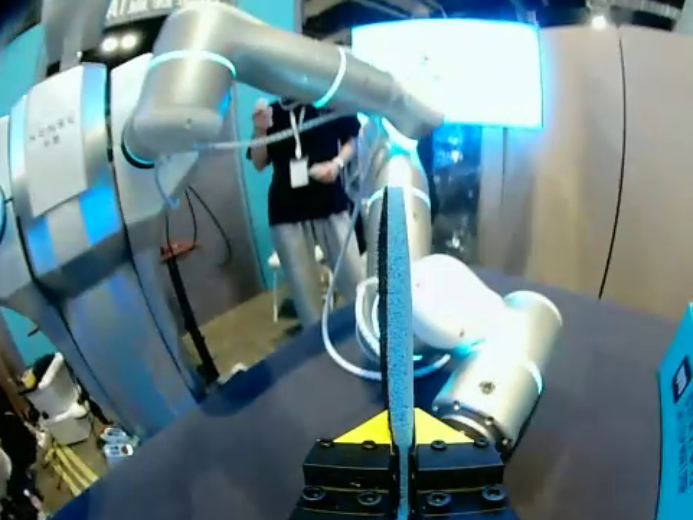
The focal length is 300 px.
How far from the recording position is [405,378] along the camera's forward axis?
0.090m

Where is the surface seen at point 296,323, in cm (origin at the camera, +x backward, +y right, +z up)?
(-206.0, -35.7, -42.9)

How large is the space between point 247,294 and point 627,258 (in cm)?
270.3

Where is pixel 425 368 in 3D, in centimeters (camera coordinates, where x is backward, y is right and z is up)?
(-42.6, 11.7, -16.3)

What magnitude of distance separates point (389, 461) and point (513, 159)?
6.371 ft

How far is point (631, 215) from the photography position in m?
1.010

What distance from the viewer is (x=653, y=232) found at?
2.985ft

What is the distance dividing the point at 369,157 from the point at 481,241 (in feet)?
5.759

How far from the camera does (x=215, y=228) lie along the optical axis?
86.24 inches

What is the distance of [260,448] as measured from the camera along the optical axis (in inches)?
13.07

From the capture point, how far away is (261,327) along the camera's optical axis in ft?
6.798

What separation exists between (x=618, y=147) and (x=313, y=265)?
167.3 centimetres

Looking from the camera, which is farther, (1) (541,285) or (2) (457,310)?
(1) (541,285)

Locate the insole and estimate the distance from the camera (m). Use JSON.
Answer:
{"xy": [395, 307], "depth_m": 0.095}

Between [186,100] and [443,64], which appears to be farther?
[443,64]

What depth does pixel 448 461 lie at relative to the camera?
6.7 cm

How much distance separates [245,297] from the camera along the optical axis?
8.097ft

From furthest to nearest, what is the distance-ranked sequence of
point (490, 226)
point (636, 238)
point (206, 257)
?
point (206, 257) → point (490, 226) → point (636, 238)
